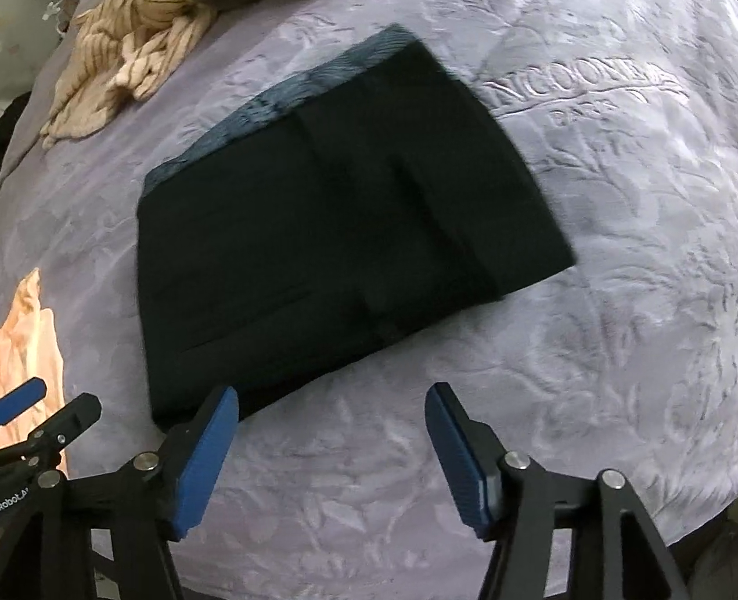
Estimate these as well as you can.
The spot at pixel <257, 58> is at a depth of 11.6 inches.
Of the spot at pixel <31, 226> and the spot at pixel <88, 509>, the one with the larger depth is the spot at pixel <31, 226>.
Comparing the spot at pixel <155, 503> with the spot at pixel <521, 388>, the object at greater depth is the spot at pixel <521, 388>.
